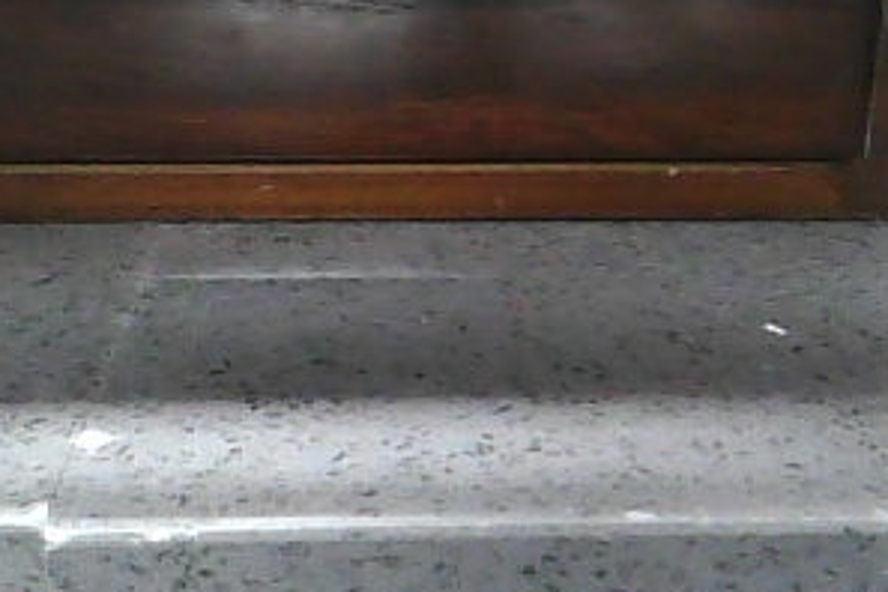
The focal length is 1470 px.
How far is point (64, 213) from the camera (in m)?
0.343
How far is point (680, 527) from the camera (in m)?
0.237
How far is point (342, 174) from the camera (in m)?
0.345
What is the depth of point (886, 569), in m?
0.239
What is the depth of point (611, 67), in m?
0.333
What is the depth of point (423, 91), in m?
0.337
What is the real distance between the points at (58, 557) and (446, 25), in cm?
15.1
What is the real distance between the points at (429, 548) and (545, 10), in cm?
13.8
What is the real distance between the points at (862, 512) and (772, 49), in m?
0.127
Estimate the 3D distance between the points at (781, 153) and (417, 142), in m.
0.084
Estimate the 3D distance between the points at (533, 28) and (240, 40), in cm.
6.6
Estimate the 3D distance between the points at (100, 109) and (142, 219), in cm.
2.8
